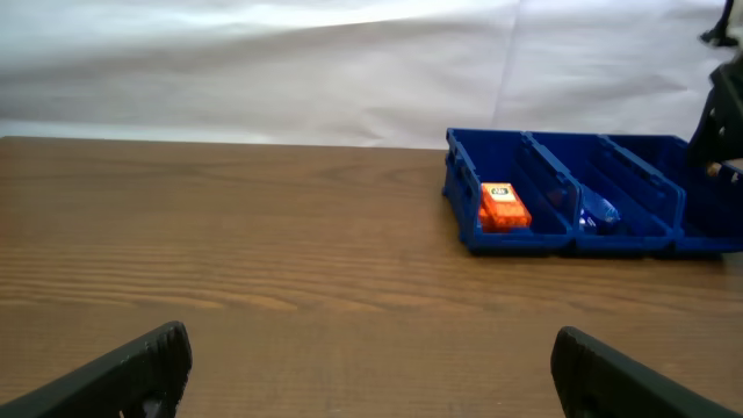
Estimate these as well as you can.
how far do the fingers have to go forward to get to the blue tray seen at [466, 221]
=> The blue tray: 27.3 centimeters.
My fingers vs the blue tray: how far apart, left to right?
=> My estimate is 8.7 centimeters to the right.
